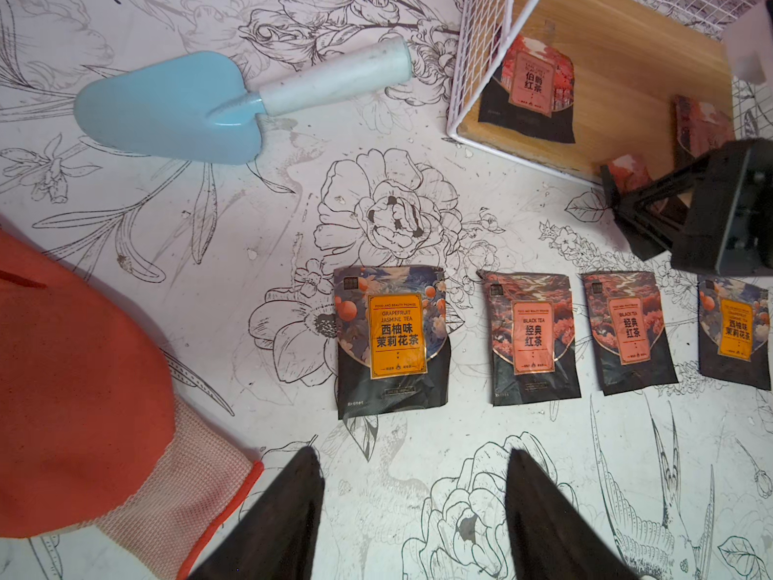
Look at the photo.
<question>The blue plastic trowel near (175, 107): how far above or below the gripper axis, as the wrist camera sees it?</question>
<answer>Up 86mm.</answer>
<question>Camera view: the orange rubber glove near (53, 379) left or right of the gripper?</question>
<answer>Left.</answer>
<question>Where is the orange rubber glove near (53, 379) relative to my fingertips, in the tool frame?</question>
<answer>Left 181mm, down 27mm and forward 63mm.</answer>
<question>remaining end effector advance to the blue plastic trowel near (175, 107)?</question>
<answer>163mm.</answer>
